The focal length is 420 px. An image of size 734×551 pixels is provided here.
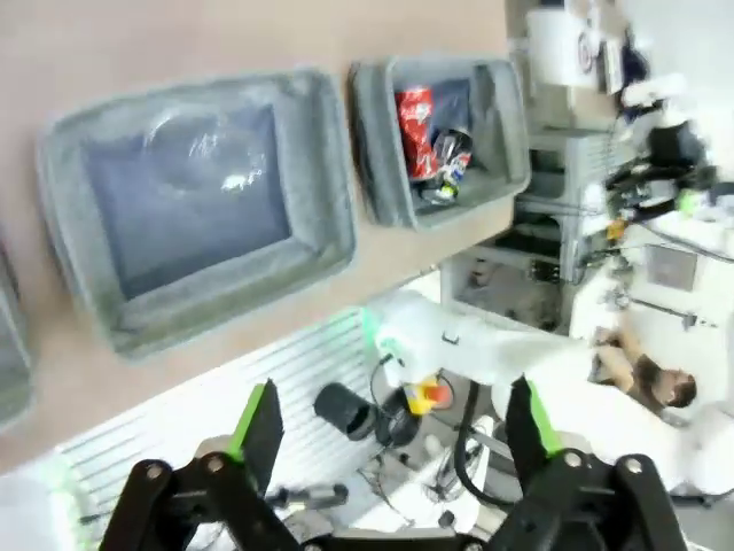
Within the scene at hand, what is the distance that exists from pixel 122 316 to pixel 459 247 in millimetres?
550

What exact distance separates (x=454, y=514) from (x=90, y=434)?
1039mm

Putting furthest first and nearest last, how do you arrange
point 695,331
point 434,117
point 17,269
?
point 695,331, point 434,117, point 17,269

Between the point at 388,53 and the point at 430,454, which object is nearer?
the point at 388,53

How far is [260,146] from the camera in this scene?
0.418m

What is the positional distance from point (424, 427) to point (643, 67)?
217.5 centimetres

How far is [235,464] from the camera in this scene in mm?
104

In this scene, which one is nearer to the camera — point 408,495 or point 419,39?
point 419,39

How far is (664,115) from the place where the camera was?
386 millimetres

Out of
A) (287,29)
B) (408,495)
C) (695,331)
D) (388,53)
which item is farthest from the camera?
(695,331)

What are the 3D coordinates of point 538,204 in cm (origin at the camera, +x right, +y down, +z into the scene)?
(71.1, -32.9, 165.3)

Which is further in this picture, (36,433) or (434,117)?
(434,117)

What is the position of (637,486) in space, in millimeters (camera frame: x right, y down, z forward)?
(68, 52, 82)

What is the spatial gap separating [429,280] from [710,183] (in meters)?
0.639

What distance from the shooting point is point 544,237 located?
2.028 metres

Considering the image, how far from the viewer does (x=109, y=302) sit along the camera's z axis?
34.2 centimetres

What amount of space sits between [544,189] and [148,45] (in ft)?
5.583

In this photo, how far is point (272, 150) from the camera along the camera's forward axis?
429 millimetres

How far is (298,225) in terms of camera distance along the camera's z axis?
0.475m

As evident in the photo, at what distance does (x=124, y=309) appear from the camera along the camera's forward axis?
35.7cm

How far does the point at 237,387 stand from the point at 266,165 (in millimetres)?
381

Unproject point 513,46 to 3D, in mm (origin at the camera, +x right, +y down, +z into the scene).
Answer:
(597, -990, 1484)

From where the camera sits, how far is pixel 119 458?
517 mm
